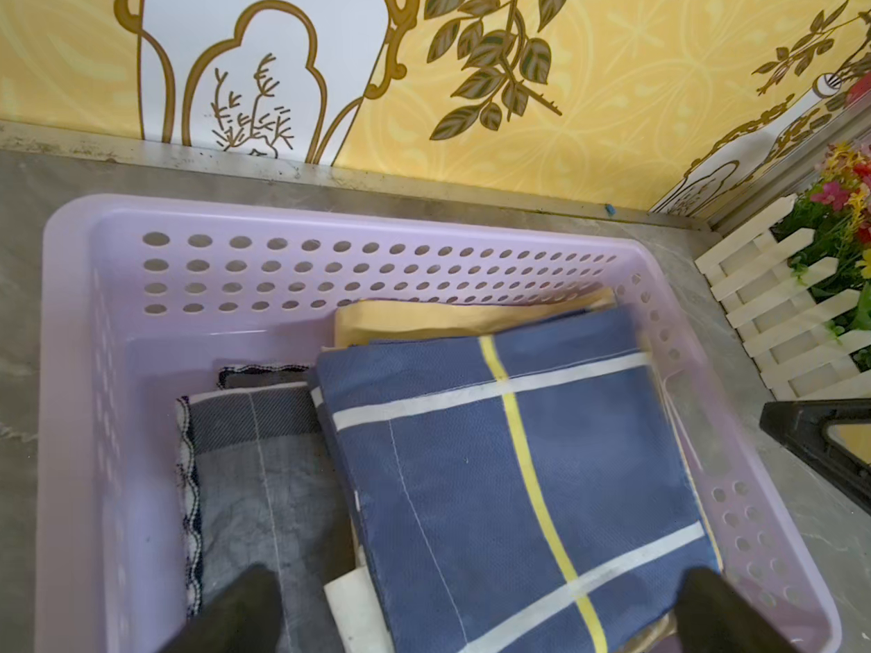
Input: where's the lilac basket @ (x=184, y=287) from the tool tip, lateral vertical and depth
I need it in cm.
Output: left: 12.7, up: 1.1 and forward: 12.8
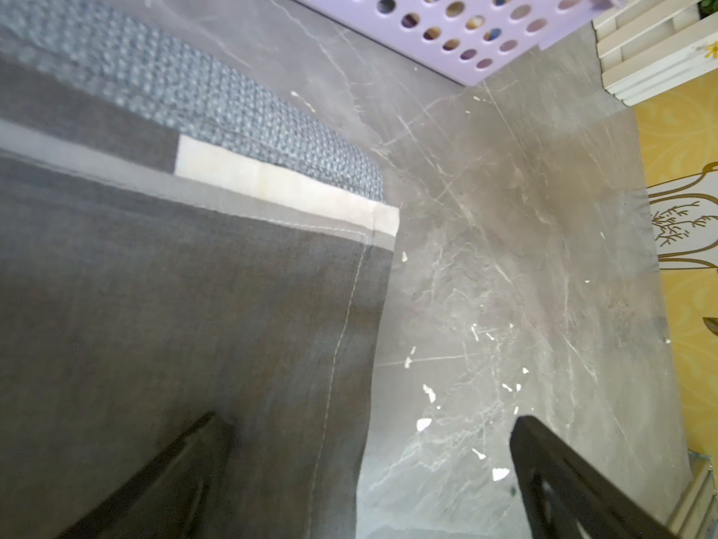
Input: where's the lilac basket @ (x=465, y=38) from the tool tip, lateral vertical and depth
I need it in cm.
Output: right: 5.3, up: 11.5 and forward: 12.9
